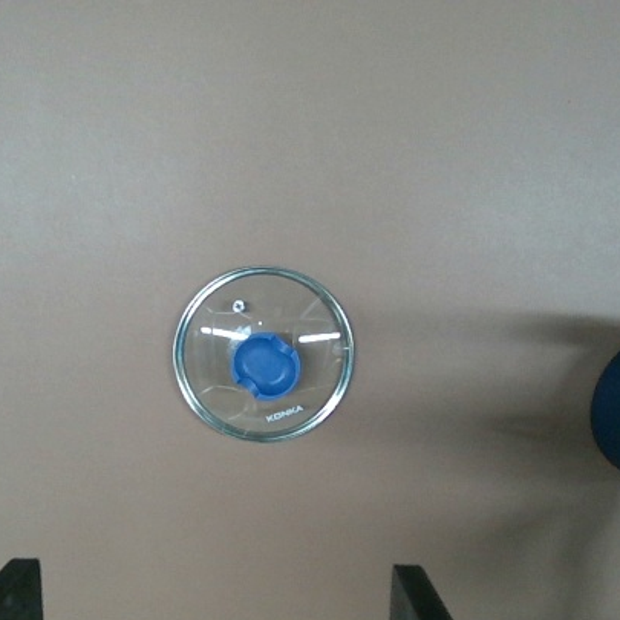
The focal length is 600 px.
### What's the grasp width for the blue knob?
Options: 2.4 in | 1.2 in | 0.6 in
2.4 in

